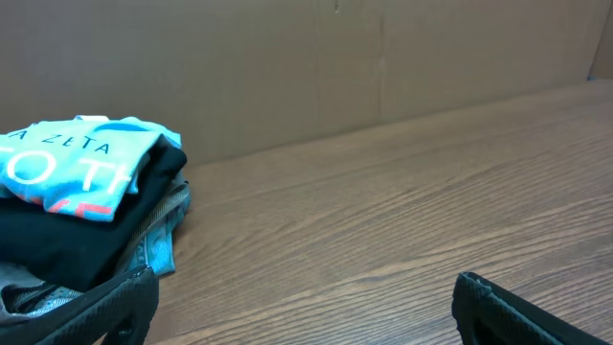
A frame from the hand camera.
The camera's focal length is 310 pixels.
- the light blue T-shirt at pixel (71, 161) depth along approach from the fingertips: 19 cm
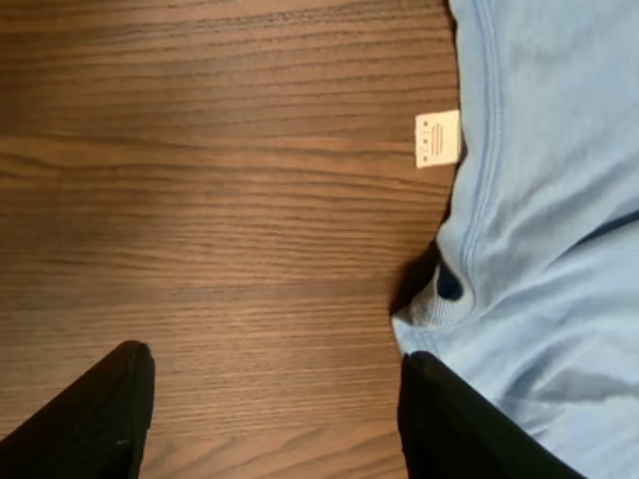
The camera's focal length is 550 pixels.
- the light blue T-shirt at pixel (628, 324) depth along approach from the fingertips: 19 cm
